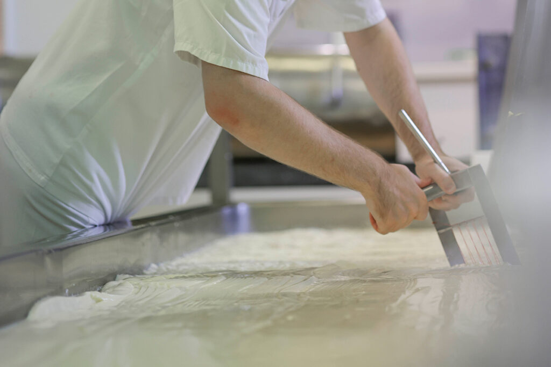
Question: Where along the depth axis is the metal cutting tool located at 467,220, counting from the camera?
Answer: around 98.1 centimeters

